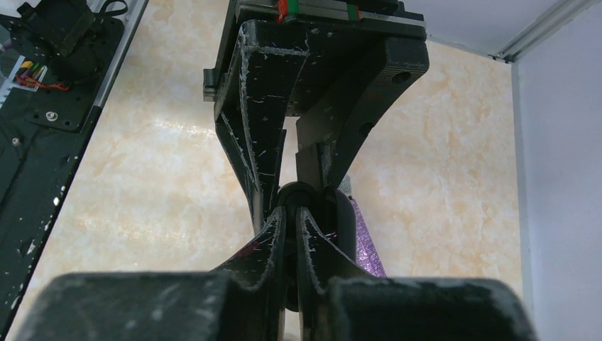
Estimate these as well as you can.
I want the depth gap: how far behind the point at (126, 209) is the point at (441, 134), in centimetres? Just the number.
13.2

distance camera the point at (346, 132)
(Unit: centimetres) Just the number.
14.6

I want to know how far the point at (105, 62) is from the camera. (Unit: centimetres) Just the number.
46.3

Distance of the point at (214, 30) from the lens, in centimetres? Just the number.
52.3

